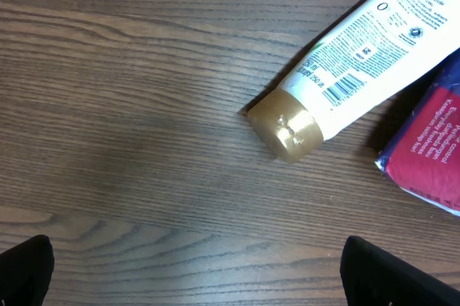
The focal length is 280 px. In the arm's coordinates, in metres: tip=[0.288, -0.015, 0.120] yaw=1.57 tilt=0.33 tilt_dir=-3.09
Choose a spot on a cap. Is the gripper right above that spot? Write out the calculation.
Cap: pixel (287, 127)
Where the gripper would land: (194, 174)
Offset right in the image ≈ 0.057 m
Offset up in the image ≈ 0.040 m
Image right, in the arm's axes = (cos(yaw), sin(yaw)) = (cos(1.57), sin(1.57)) = (0.001, 1.000)
Image up, in the arm's axes = (-sin(yaw), cos(yaw)) = (-1.000, 0.001)
Move = offset right · image right + offset up · image up = 0.057 · (0.001, 1.000) + 0.040 · (-1.000, 0.001) = (-0.040, 0.057) m
Goal = tip + move = (0.288, -0.015) + (-0.040, 0.057) = (0.248, 0.042) m
Distance to move = √((-0.040)² + 0.057²) = 0.070 m
Lined up (within 0.02 m)? 0.070 ≥ 0.02, so no
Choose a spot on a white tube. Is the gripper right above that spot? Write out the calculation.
White tube: pixel (399, 35)
Where the gripper would land: (194, 174)
Offset right in the image ≈ 0.127 m
Offset up in the image ≈ 0.098 m
Image right, in the arm's axes = (cos(yaw), sin(yaw)) = (cos(1.57), sin(1.57)) = (0.001, 1.000)
Image up, in the arm's axes = (-sin(yaw), cos(yaw)) = (-1.000, 0.001)
Move = offset right · image right + offset up · image up = 0.127 · (0.001, 1.000) + 0.098 · (-1.000, 0.001) = (-0.098, 0.127) m
Goal = tip + move = (0.288, -0.015) + (-0.098, 0.127) = (0.190, 0.112) m
Distance to move = √((-0.098)² + 0.127²) = 0.160 m
Lined up (within 0.02 m)? 0.160 ≥ 0.02, so no
